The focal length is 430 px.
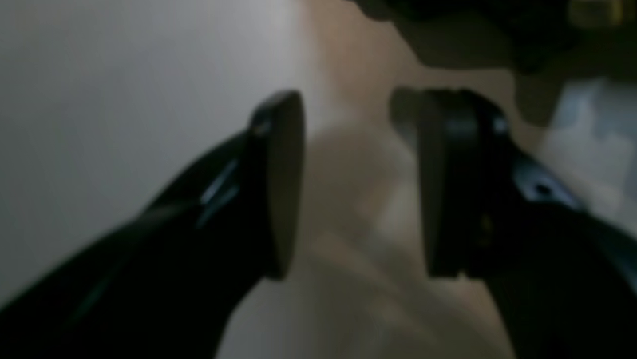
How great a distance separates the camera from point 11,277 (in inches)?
8.27

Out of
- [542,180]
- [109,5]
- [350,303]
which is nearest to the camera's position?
[542,180]

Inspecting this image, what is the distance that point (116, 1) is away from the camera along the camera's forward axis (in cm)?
25.8

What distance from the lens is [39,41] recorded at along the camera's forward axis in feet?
0.838

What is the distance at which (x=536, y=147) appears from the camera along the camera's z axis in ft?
0.620

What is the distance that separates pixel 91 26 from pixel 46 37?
25 mm

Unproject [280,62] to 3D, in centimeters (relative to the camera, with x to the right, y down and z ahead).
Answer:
(-1.9, -6.0, 22.7)

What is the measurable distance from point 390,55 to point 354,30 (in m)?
0.025

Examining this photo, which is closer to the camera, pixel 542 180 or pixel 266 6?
pixel 542 180

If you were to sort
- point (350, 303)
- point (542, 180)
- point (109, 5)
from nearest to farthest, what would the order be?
1. point (542, 180)
2. point (350, 303)
3. point (109, 5)

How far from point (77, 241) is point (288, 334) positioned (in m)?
0.106

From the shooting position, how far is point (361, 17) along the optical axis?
22.9 centimetres

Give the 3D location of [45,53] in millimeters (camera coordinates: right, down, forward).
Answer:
(-145, -68, 252)

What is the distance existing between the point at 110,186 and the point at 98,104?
0.155ft

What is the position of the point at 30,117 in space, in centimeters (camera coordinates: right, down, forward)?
(-14.4, -3.2, 23.9)

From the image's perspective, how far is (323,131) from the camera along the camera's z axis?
0.210 meters

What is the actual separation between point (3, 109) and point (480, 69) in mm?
244

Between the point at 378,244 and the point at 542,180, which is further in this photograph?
the point at 378,244

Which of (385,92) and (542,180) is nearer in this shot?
(542,180)

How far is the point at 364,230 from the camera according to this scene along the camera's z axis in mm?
190

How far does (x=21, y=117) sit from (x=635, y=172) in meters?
0.299

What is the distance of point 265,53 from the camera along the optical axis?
230 millimetres

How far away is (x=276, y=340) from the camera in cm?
18.2
